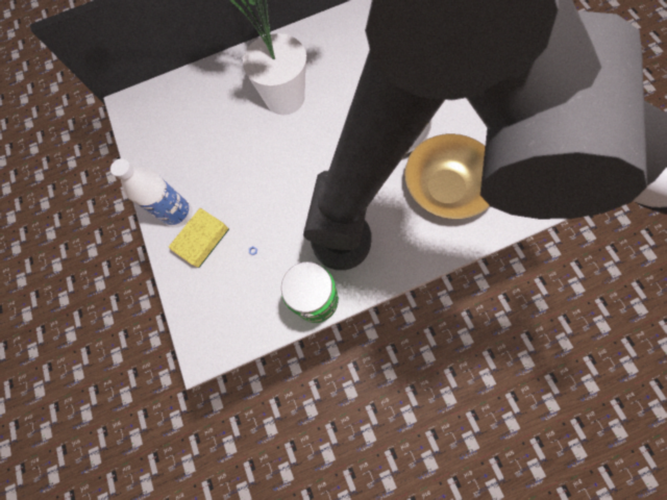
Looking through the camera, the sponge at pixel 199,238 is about 697 mm away.
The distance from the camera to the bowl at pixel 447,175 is 734 mm.
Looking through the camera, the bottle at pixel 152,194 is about 619 mm away.
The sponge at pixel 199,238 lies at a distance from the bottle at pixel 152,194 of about 119 mm.
